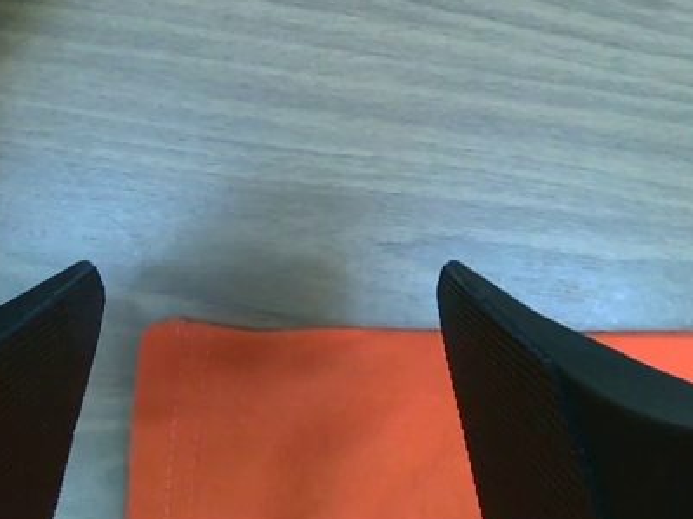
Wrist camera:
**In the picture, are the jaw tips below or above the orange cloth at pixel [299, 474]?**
above

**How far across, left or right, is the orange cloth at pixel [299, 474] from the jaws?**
0.3 in right

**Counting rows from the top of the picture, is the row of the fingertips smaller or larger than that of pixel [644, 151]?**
larger

